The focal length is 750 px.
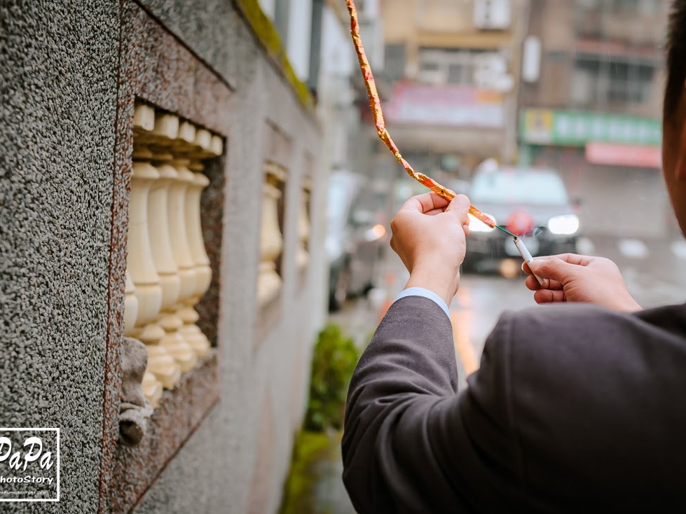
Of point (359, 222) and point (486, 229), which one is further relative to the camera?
point (359, 222)

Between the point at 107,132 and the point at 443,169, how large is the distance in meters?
31.3

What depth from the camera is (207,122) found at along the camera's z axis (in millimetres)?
2108

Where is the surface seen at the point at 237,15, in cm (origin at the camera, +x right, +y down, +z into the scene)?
(-35, -80, 247)

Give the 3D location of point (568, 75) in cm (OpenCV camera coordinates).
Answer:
(883, -709, 2905)

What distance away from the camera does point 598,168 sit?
94.1ft

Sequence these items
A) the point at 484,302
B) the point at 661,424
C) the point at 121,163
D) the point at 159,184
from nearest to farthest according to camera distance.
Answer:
the point at 661,424
the point at 121,163
the point at 159,184
the point at 484,302

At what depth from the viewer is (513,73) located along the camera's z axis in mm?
31526

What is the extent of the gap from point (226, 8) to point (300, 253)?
12.0 ft

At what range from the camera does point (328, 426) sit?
19.7 ft

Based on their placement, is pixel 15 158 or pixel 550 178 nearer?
pixel 15 158

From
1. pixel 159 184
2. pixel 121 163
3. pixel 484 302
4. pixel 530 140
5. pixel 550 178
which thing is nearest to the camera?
pixel 121 163

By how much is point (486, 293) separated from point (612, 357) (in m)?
11.5

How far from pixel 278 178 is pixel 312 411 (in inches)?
100

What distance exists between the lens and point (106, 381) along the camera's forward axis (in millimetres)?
1437

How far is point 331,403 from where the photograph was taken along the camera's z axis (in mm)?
6144

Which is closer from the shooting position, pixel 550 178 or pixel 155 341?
pixel 155 341

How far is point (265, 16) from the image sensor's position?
324 cm

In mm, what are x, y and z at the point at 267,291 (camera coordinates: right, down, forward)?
(-381, 175, 3773)

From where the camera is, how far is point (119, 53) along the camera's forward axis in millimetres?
1388

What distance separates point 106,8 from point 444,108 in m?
27.8

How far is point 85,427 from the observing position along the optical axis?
1.34 m

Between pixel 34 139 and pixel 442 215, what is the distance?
69 cm
